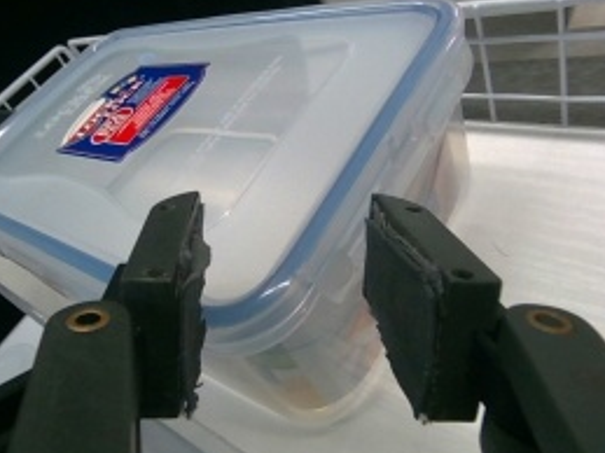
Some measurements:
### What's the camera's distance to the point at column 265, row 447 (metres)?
0.152 m

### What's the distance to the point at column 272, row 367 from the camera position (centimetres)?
11.4 cm

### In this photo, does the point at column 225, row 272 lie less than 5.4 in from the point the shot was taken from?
Yes

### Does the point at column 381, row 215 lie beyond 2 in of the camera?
Yes

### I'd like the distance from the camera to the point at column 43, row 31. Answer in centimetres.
111.3 cm

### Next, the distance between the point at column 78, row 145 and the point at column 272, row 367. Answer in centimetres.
11.6 cm

